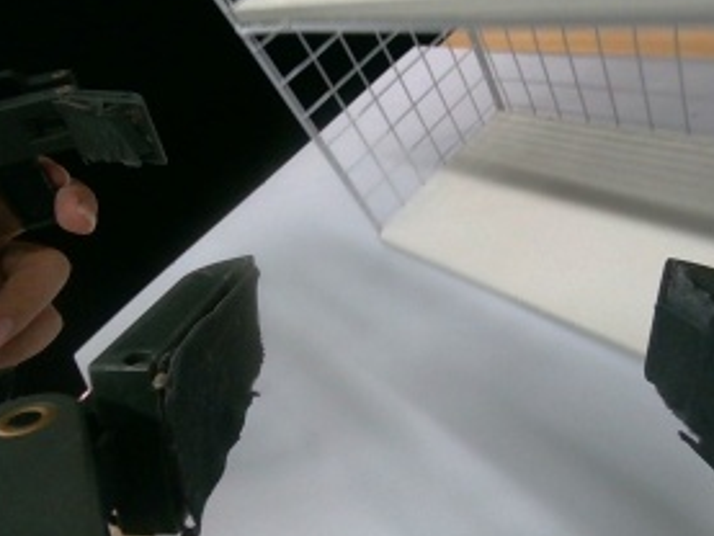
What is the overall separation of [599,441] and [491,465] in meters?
0.055

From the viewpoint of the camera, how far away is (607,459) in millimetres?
252

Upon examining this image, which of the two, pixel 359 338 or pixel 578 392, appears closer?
pixel 578 392

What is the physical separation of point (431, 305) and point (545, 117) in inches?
7.05

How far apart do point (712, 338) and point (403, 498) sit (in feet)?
0.793

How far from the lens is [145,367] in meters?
0.061

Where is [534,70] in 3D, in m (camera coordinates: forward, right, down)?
(0.487, 0.159, -0.175)

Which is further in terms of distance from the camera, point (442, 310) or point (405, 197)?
point (405, 197)

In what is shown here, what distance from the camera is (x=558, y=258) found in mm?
328

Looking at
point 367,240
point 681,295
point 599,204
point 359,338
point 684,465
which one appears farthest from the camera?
point 367,240

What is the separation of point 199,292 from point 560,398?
9.91 inches

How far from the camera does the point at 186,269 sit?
0.569 meters

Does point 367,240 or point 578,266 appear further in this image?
point 367,240

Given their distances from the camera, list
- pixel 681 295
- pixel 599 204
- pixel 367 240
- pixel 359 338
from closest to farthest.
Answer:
pixel 681 295 < pixel 599 204 < pixel 359 338 < pixel 367 240

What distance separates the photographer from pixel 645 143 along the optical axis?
353 millimetres

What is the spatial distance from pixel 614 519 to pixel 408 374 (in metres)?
0.143

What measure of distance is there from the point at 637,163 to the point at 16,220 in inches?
13.41

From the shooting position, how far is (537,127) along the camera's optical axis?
421mm

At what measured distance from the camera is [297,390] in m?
0.384

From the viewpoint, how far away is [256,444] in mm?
369

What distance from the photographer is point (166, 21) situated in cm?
99.9

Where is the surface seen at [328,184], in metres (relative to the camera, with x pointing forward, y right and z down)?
(0.546, -0.026, -0.081)

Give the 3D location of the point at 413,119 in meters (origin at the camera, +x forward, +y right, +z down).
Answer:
(0.548, 0.057, -0.146)
